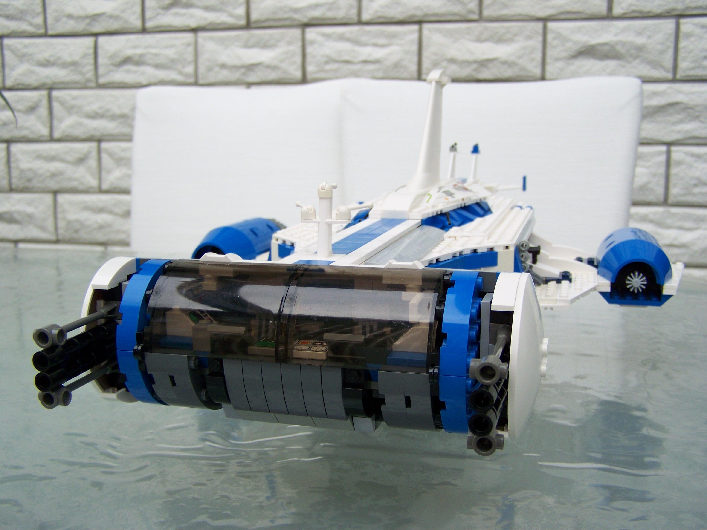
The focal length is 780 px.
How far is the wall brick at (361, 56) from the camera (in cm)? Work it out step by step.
Endpoints: (305, 54), (418, 52)
Actual size ≈ 13.2 cm
Apparent size = √((418 − 305)² + (54 − 52)²) = 113 px
Distance = focal length × actual size ÷ apparent size = 780 × 13.2 ÷ 113 = 91.1 cm
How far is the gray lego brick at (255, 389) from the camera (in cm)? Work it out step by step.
Endpoints: (251, 361), (259, 411)
Actual size ≈ 2.0 cm
Apparent size = √((259 − 251)² + (411 − 361)²) = 51 px
Distance = focal length × actual size ÷ apparent size = 780 × 2.0 ÷ 51 = 30.6 cm
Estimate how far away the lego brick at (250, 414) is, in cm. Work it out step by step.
Endpoints: (223, 410), (276, 419)
Actual size ≈ 2.2 cm
Apparent size = √((276 − 223)² + (419 − 410)²) = 54 px
Distance = focal length × actual size ÷ apparent size = 780 × 2.2 ÷ 54 = 31.8 cm
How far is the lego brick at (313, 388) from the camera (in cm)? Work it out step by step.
Endpoints: (310, 365), (316, 417)
Actual size ≈ 2.0 cm
Apparent size = √((316 − 310)² + (417 − 365)²) = 52 px
Distance = focal length × actual size ÷ apparent size = 780 × 2.0 ÷ 52 = 30.0 cm
